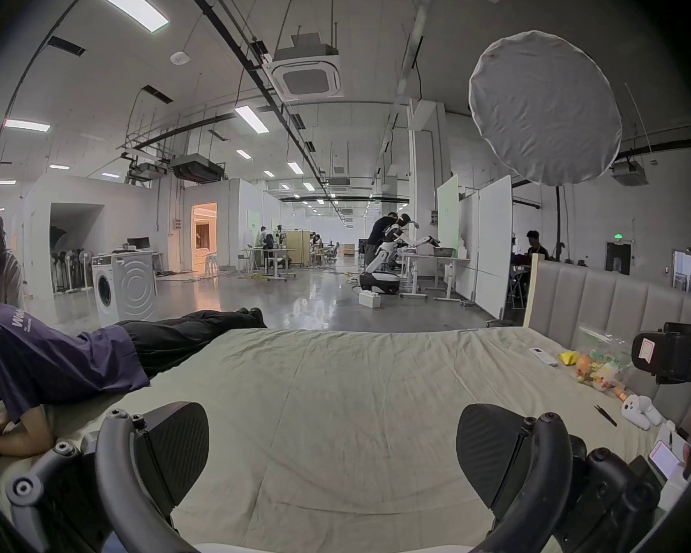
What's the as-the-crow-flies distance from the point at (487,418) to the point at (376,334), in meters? 0.92 m.
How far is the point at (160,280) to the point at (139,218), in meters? 2.21 m.
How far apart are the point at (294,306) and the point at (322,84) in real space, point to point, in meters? 3.33 m.
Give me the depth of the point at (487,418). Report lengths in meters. 0.07 m.
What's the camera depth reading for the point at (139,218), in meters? 5.12 m.
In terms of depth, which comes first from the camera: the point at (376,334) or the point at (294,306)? The point at (376,334).
